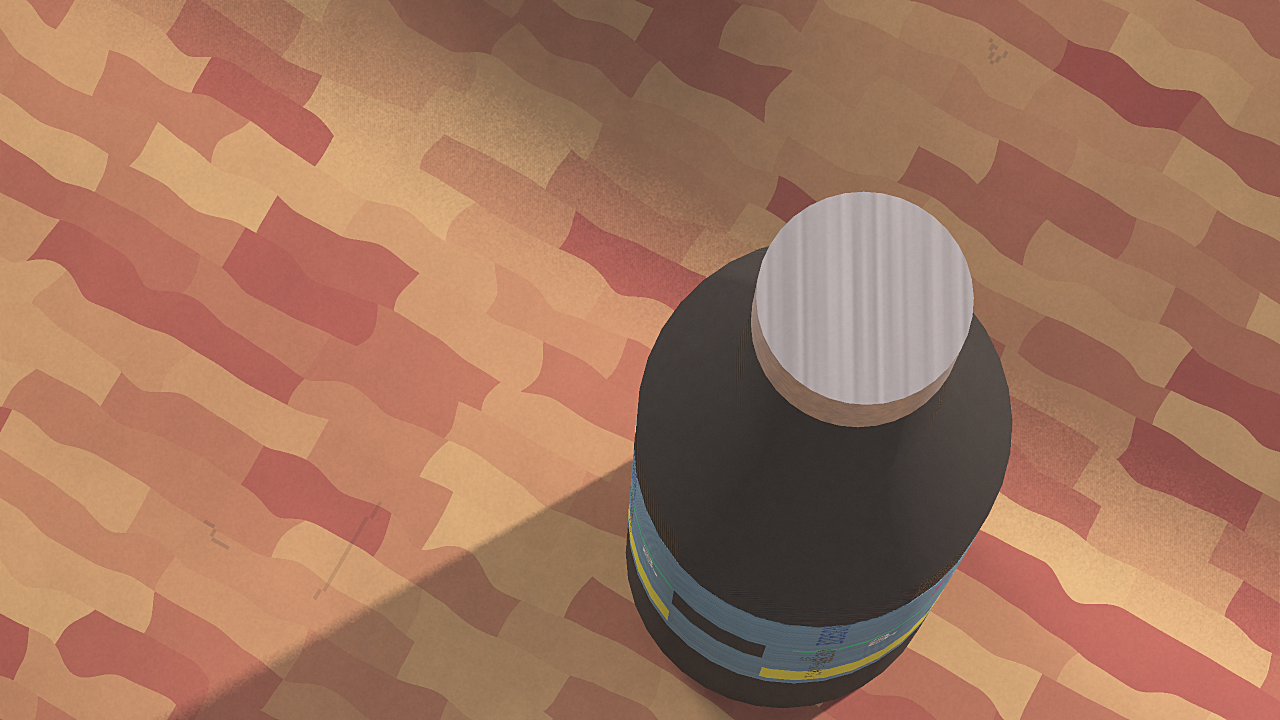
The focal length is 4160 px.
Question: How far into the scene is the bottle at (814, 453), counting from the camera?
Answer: approx. 610 millimeters

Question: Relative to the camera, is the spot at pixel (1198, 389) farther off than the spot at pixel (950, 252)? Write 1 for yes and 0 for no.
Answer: 1

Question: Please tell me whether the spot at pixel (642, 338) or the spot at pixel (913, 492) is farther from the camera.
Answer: the spot at pixel (642, 338)

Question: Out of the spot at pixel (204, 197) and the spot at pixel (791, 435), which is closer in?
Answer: the spot at pixel (791, 435)

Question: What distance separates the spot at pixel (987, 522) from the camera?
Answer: approx. 801 millimeters

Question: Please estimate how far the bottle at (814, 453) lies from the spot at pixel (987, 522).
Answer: approx. 197 millimeters

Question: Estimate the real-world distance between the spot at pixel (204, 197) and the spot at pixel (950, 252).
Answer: approx. 270 millimeters

